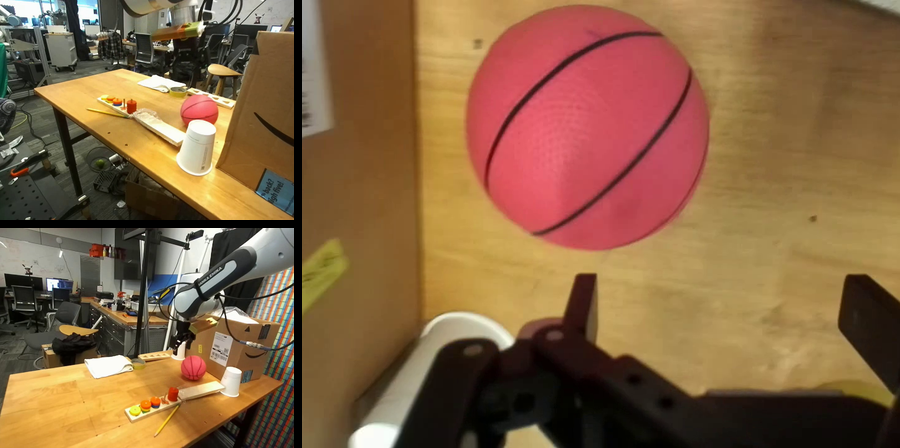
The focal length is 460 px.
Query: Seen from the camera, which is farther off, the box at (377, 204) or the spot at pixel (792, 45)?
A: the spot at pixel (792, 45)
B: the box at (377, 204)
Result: B
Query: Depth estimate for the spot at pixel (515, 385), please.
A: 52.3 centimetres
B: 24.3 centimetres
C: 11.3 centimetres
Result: C
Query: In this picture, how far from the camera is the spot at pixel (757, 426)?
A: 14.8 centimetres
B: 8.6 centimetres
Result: B
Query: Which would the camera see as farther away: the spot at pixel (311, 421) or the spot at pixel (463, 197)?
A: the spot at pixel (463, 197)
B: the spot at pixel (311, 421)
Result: A
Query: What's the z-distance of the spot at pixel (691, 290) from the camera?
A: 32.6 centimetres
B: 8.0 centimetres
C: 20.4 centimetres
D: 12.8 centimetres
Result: A
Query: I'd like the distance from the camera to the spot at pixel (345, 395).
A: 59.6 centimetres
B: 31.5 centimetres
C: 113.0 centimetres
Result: B
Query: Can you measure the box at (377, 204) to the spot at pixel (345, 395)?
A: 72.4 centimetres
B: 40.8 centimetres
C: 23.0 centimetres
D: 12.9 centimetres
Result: D
